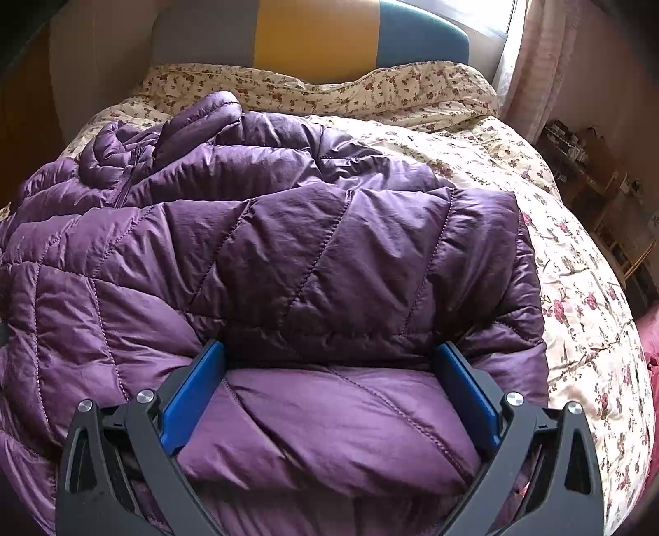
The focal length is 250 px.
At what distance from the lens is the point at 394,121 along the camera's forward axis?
0.651 metres

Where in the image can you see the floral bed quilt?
(576, 296)

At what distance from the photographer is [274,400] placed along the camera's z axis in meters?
0.079

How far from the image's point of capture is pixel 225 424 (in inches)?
2.67

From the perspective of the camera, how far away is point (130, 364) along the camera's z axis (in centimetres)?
7.5

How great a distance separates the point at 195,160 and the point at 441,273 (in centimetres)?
15.9

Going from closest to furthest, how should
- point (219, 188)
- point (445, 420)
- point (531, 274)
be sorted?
point (445, 420)
point (531, 274)
point (219, 188)

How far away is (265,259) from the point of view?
0.325 ft

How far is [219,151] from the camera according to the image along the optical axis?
5.54 inches

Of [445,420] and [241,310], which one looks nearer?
[445,420]

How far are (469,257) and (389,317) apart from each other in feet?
0.151

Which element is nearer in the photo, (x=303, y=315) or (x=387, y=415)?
(x=387, y=415)

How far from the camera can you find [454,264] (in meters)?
0.100

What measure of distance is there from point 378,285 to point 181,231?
0.093 m

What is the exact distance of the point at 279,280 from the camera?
0.098 m

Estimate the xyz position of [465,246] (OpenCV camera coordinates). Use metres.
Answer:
(0.062, -0.013, 0.102)

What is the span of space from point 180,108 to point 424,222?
827 mm

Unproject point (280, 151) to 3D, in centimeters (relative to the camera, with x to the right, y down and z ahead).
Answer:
(-3.0, -7.8, 14.4)
